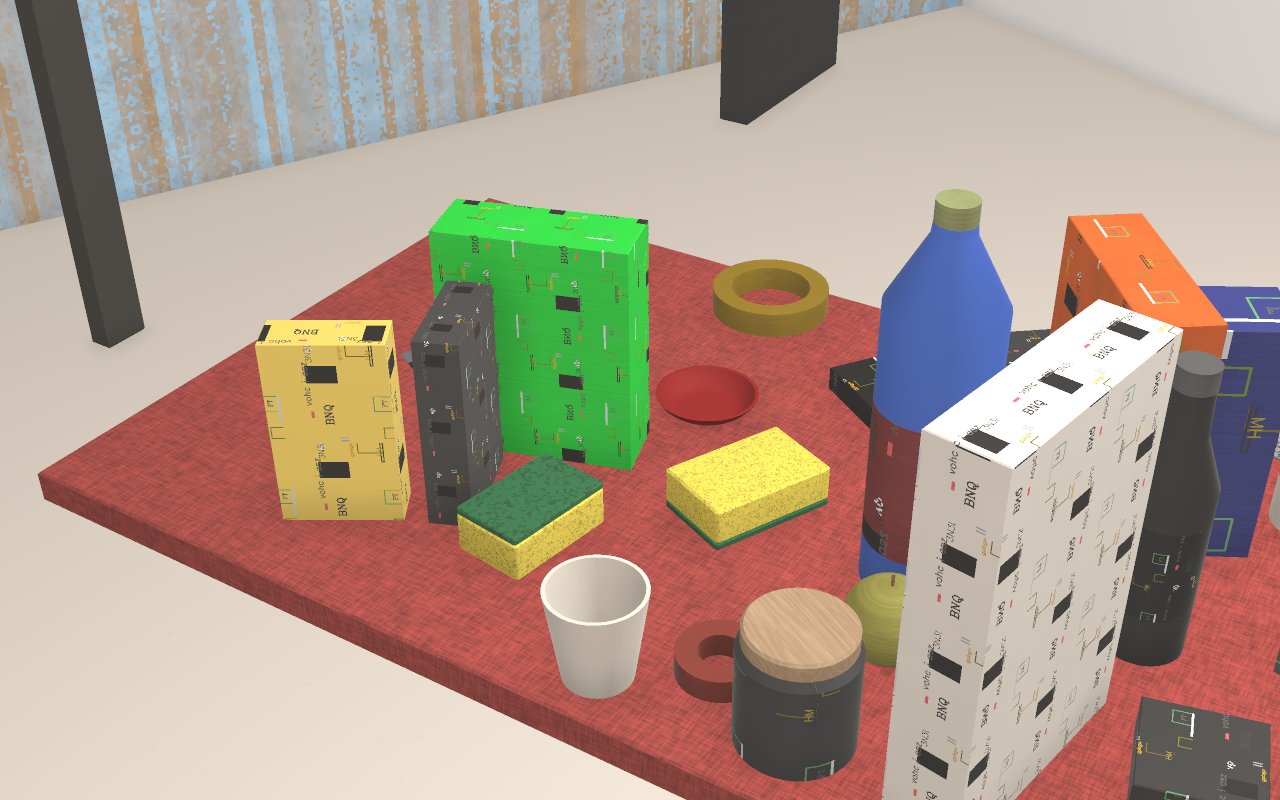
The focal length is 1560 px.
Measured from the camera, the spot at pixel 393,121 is 403.0 cm away.
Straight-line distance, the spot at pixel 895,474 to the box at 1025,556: 25.0 cm.
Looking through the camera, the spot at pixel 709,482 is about 122.0 cm away.
